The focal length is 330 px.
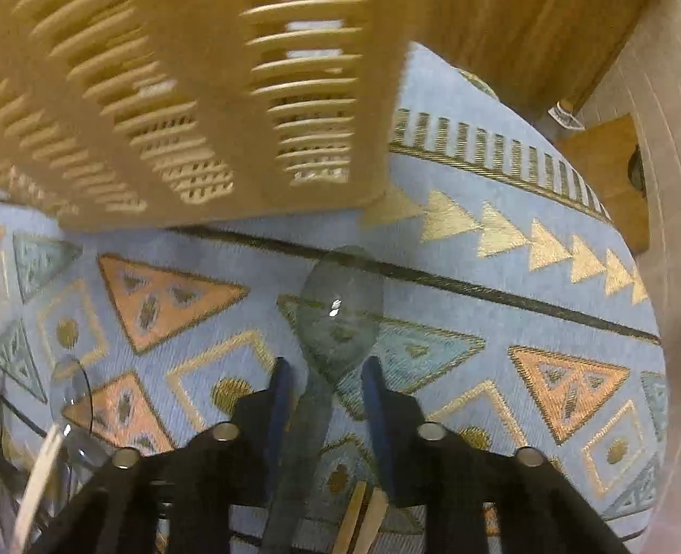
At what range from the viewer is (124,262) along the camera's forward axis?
0.438 feet

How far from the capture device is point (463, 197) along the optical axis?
14.0 centimetres

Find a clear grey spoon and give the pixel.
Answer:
[338,312]

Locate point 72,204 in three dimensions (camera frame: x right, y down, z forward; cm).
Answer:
(-11.3, -3.3, 10.5)

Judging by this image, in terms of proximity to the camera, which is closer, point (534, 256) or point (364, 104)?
point (364, 104)

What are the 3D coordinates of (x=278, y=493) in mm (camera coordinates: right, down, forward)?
(-25, 87, 112)

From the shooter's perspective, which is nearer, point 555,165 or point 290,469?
point 290,469

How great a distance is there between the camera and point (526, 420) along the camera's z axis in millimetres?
118

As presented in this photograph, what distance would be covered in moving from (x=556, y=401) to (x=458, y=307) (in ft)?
0.220

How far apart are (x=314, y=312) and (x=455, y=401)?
0.067 meters

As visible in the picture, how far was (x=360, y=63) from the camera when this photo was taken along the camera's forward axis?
6.4cm

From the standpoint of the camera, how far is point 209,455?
6.9 cm

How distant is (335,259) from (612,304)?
14.6 centimetres

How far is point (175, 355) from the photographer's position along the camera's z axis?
124mm

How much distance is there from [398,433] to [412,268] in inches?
2.73

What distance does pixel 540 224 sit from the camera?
13.8 centimetres

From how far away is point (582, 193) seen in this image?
14.3 centimetres
